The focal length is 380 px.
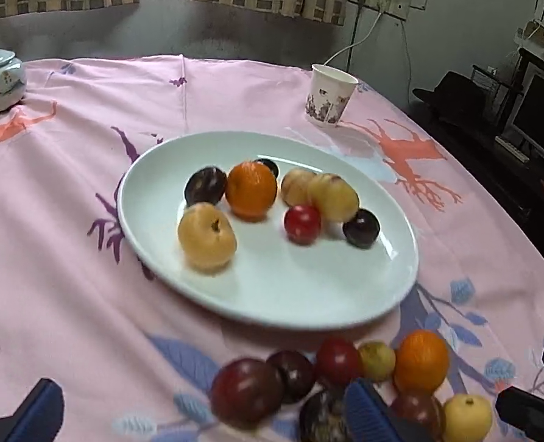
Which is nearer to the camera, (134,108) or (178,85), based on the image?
(134,108)

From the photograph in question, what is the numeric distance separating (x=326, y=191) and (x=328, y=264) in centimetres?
6.0

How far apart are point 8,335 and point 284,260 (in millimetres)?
212

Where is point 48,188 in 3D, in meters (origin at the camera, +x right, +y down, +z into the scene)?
(-0.209, -0.038, 0.310)

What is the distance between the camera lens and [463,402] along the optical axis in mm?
201

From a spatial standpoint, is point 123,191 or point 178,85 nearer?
point 123,191

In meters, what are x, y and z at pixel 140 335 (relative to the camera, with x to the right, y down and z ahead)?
(-0.080, 0.069, 0.211)

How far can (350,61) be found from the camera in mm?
1256

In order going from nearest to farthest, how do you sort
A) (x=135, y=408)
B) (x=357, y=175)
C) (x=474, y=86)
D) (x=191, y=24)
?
(x=135, y=408) < (x=357, y=175) < (x=191, y=24) < (x=474, y=86)

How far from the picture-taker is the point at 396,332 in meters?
0.28

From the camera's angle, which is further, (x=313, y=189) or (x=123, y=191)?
(x=313, y=189)

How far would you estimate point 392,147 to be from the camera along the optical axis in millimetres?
533

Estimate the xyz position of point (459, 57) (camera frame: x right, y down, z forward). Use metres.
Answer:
(0.808, -0.701, 1.332)

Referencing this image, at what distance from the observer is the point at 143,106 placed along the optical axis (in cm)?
49.3

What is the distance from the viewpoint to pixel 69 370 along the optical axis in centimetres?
18.5

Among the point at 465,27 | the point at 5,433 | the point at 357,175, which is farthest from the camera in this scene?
the point at 465,27

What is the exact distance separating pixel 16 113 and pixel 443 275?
1.866ft

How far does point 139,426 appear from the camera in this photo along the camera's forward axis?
0.561 feet

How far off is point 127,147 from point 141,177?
0.10 metres

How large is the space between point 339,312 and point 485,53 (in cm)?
163.0

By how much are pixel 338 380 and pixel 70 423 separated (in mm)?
160

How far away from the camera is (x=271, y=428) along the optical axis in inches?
7.55

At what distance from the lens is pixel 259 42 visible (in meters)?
1.16
